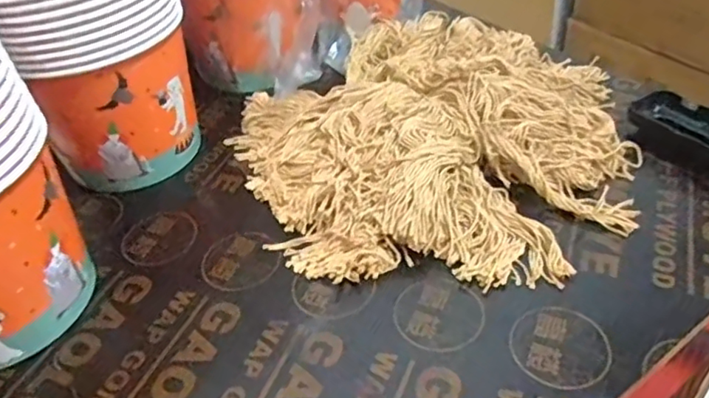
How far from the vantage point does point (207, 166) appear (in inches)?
22.33

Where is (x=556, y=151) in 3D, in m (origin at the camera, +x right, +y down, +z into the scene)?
(0.172, -0.040, 0.489)

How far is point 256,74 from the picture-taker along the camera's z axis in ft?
2.13

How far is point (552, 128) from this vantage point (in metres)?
0.50

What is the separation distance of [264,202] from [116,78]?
0.516 ft

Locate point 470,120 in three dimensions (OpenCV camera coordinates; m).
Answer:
(0.101, -0.069, 0.505)

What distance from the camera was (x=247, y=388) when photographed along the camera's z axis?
14.87 inches

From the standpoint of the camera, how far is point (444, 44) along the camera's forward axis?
0.63m

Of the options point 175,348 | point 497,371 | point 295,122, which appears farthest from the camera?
point 295,122

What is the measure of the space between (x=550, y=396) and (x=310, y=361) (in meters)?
0.15

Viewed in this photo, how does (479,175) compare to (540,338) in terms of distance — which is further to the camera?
(479,175)

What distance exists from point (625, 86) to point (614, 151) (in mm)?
132

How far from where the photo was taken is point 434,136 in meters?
0.49

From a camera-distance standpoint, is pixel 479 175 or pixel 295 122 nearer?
pixel 479 175

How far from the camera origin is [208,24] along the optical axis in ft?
1.99

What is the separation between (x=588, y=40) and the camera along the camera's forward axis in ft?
4.85

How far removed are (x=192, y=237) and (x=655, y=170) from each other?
0.41m

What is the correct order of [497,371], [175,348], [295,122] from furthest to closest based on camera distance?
[295,122]
[175,348]
[497,371]

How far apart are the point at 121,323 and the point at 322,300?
5.89 inches

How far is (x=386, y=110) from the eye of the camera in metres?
0.51

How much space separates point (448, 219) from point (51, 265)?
0.943 ft

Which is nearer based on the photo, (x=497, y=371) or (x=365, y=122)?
(x=497, y=371)

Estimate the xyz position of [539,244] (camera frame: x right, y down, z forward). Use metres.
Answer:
(0.142, 0.035, 0.440)
